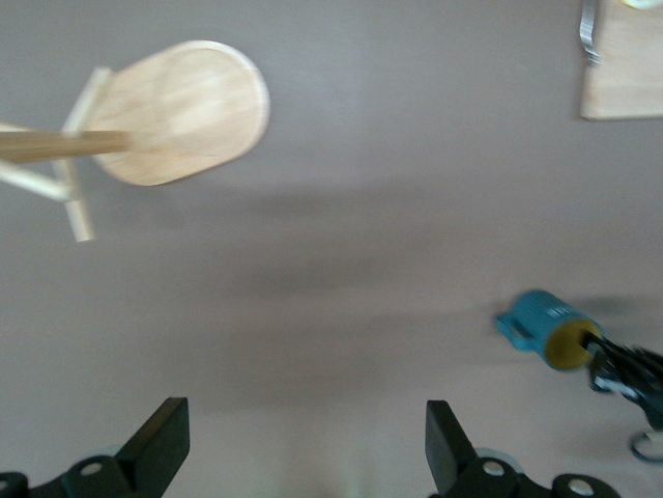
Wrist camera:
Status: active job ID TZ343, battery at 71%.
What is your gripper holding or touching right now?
Nothing; the fingers are open and empty.
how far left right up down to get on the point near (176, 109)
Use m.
Move 0.176 m to the left and 0.204 m up to align with the point near (176, 109).
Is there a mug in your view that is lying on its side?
Yes, there is.
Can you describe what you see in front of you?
I see a plain grey surface with a light wooden object at the upper left, made of a rounded board and some thin wooden bars. A blue mug with a yellow inside lies on its side at the right, next to something black, and part of a pale wooden board with a metal object beside it shows at the top right. Two black gripper fingers reach in from the bottom edge.
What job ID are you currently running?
The active job ID is TZ343.
